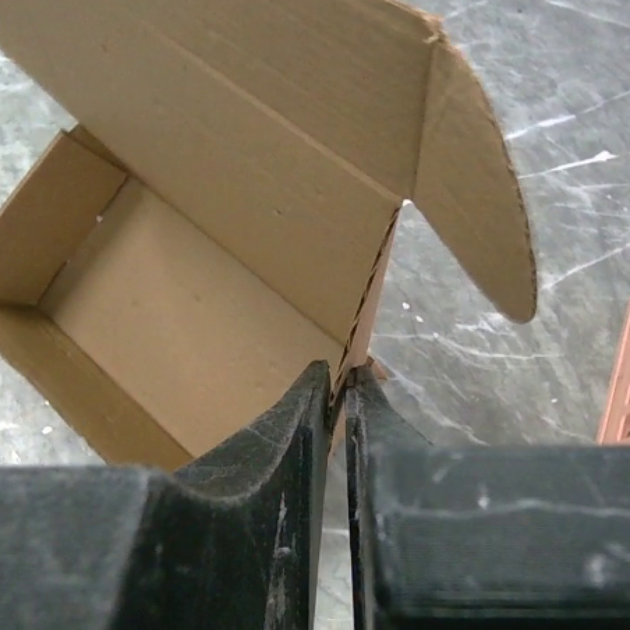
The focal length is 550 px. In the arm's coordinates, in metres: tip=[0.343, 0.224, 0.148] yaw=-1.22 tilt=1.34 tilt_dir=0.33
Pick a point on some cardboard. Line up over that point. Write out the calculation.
Cardboard: at (190, 250)
Spot straight below the gripper: (326, 466)
Error right in the picture ≈ -0.074 m
Error up in the picture ≈ 0.100 m
Picture right, in the arm's axes = (cos(yaw), sin(yaw)) = (cos(-1.22), sin(-1.22)) = (0.344, -0.939)
Picture up, in the arm's axes = (-sin(yaw), cos(yaw)) = (0.939, 0.344)
Move = error right × picture right + error up × picture up = -0.074 × (0.344, -0.939) + 0.100 × (0.939, 0.344) = (0.068, 0.104) m
Goal = tip + move = (0.343, 0.224) + (0.068, 0.104) = (0.411, 0.328) m
Length of the move = √(0.068² + 0.104²) = 0.124 m
Lined up to begin with (within 0.02 m)? 0.124 ≥ 0.02, so no
